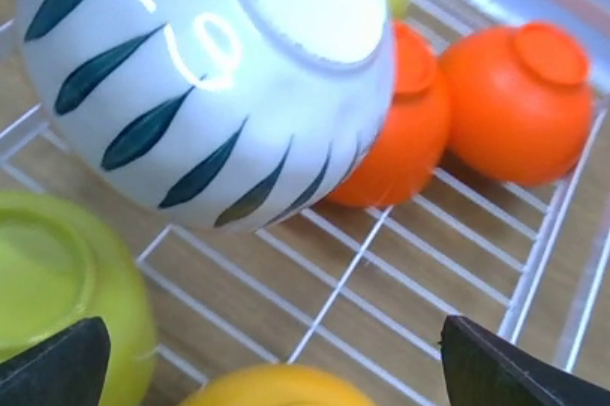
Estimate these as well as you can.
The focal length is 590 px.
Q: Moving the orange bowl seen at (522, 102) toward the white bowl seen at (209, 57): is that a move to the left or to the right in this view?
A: left
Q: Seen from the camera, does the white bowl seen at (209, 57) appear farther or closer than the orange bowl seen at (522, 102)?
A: closer
